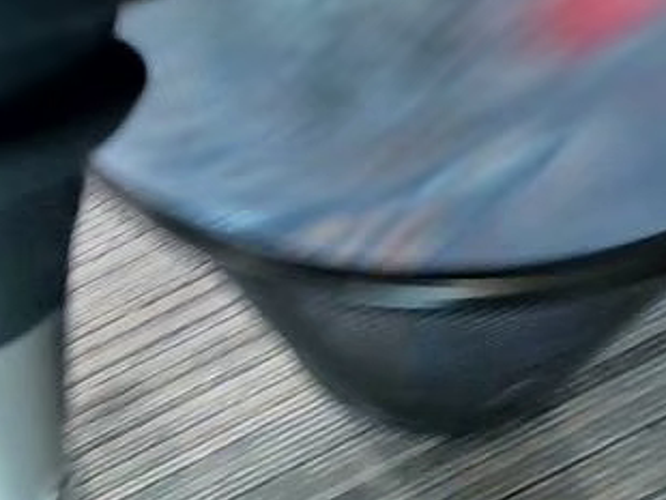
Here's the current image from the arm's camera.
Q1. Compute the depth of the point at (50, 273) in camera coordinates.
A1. 9.1 cm, roughly.

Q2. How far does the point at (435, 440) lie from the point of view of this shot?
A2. Looks like 36.3 cm.

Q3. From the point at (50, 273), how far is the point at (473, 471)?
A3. Roughly 30.7 cm.

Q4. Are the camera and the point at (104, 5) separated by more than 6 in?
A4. No

